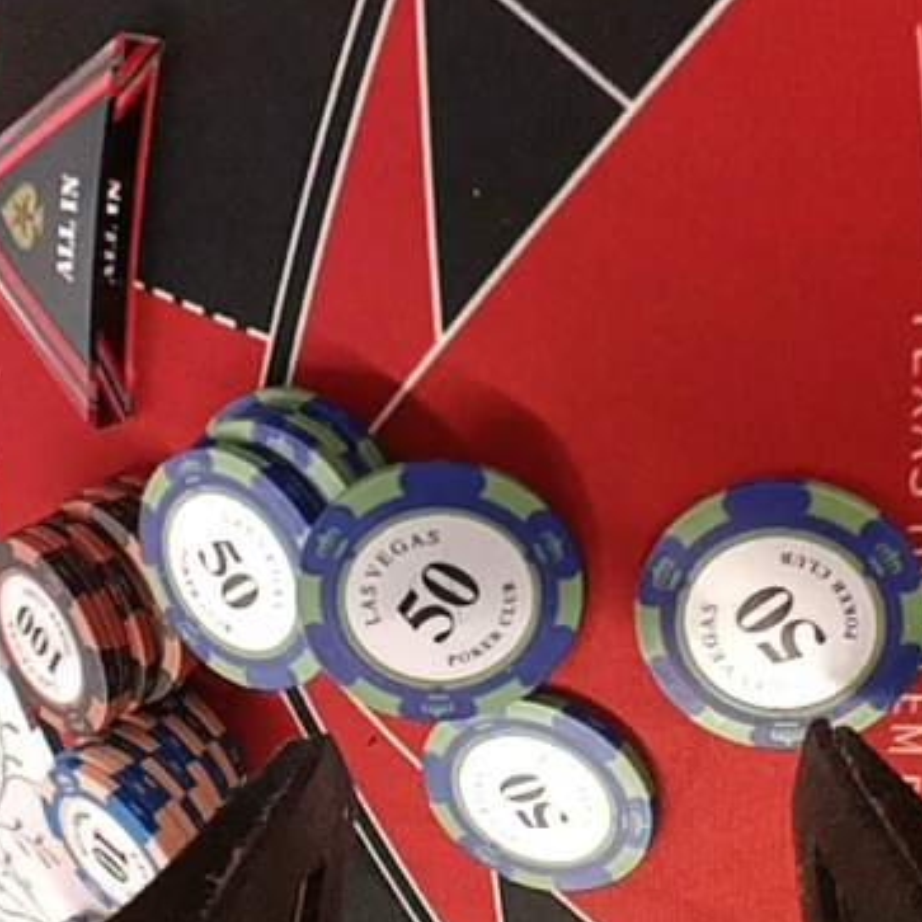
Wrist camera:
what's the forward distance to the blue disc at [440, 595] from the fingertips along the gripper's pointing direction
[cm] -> approximately 2.5 centimeters
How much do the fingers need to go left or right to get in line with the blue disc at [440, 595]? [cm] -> 1.7 centimeters to the left
